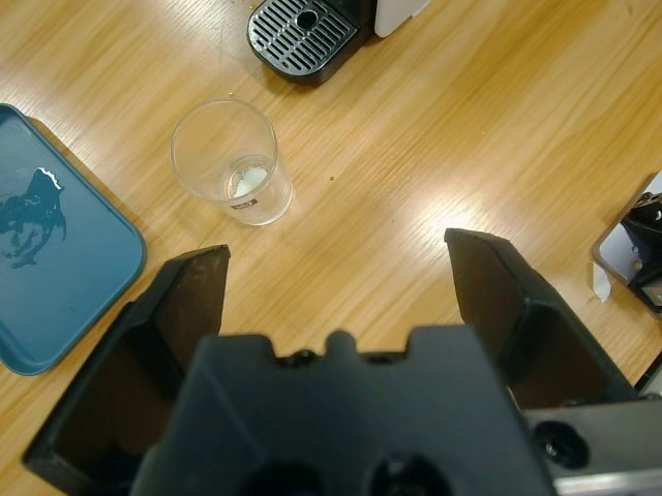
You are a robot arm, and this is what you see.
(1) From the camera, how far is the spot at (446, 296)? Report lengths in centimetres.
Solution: about 26.9 cm
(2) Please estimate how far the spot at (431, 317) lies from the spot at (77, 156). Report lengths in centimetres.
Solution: about 36.2 cm
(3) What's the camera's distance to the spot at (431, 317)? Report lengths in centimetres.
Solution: about 26.8 cm
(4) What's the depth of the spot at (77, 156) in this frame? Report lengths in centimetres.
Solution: about 28.7 cm
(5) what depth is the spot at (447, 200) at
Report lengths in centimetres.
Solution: about 27.6 cm
